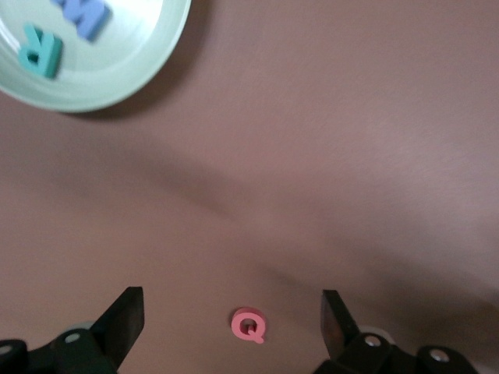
Question: tool tip to the mint green plate at (101,72), distance please
Use millimeters. Answer in JSON.
Answer: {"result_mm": 202}

